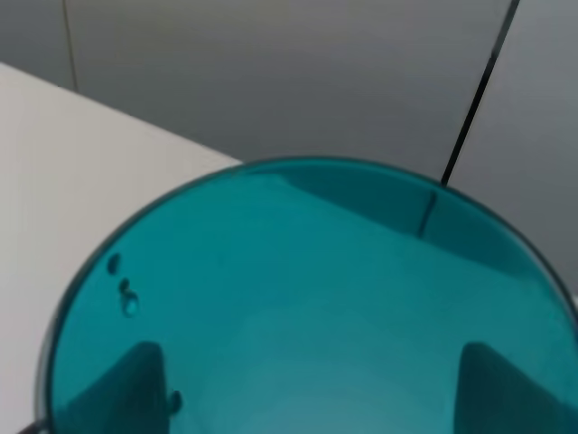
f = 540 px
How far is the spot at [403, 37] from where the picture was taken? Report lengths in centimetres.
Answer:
41.2 cm.
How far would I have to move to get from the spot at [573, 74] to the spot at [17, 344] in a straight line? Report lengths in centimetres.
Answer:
37.1 cm.
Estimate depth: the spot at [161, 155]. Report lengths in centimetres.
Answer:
37.9 cm.
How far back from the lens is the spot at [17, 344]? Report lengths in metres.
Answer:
0.256 m.
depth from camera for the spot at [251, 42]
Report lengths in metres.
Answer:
0.480 m.
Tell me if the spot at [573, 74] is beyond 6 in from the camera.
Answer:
Yes.
